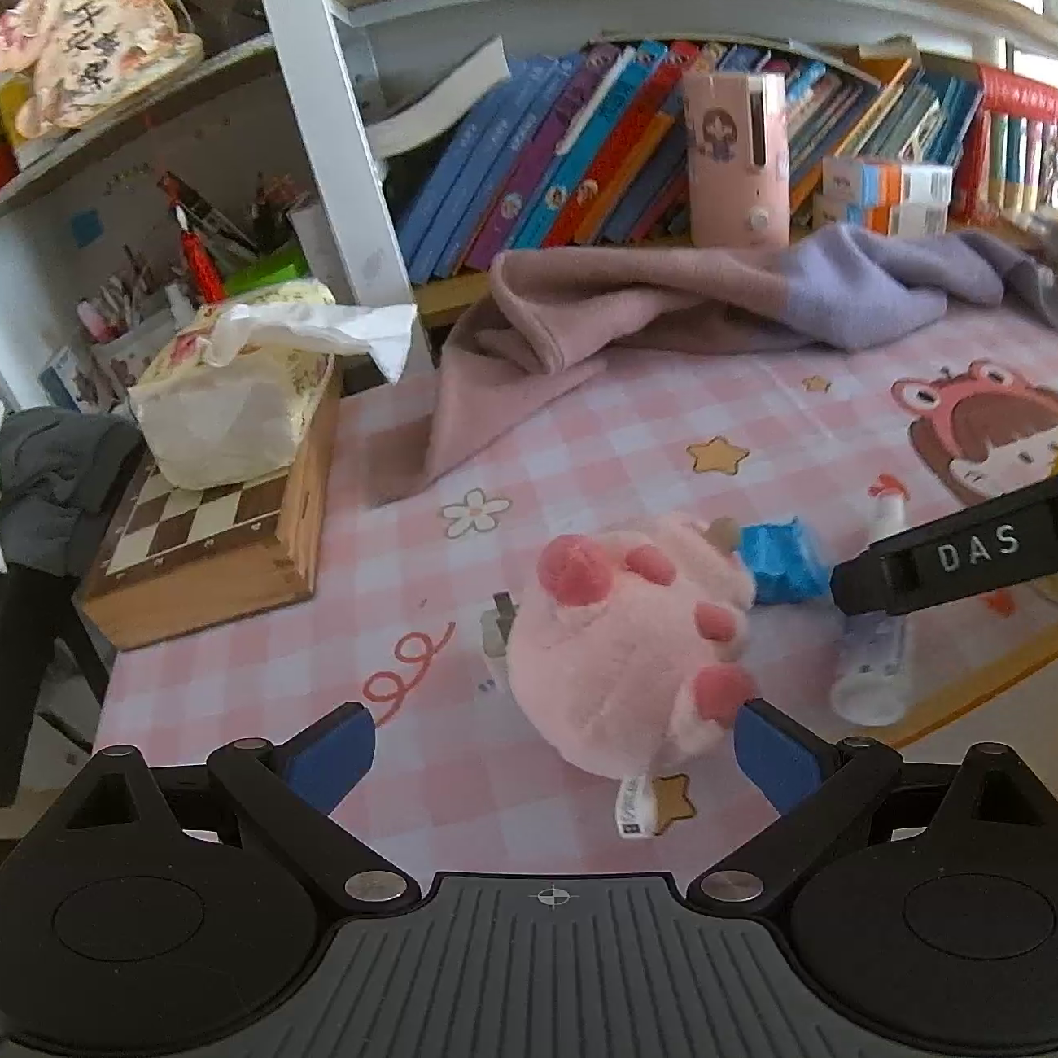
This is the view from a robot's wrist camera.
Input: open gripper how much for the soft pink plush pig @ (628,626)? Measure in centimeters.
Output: 8.1
